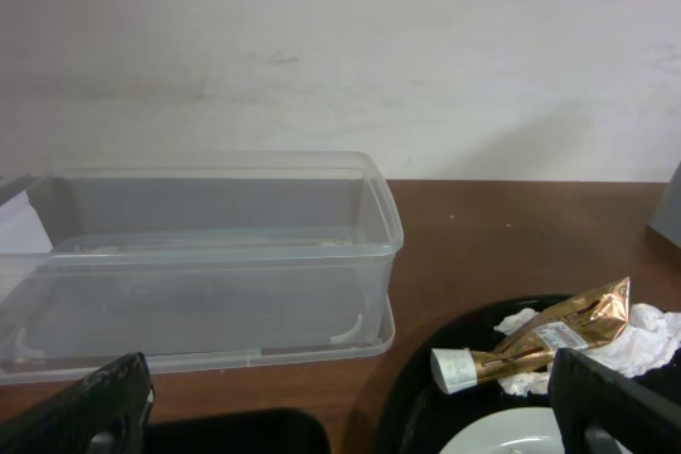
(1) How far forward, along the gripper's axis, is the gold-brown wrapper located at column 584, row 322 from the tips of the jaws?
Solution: About 16.8 cm, forward only.
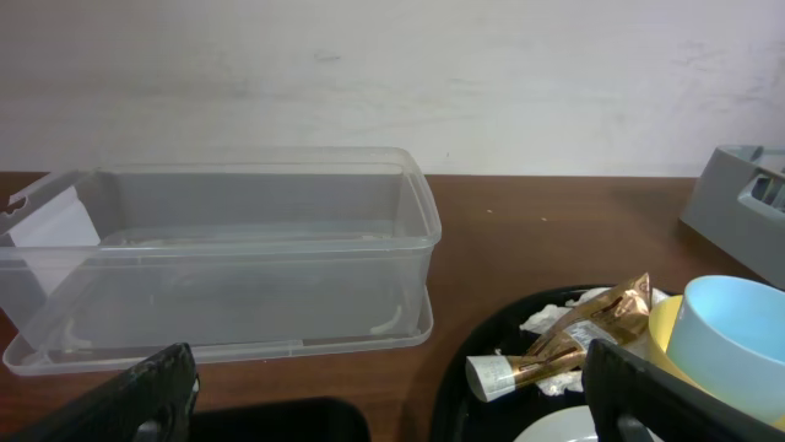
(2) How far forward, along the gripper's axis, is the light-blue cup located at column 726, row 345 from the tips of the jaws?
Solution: About 9.7 cm, forward only.
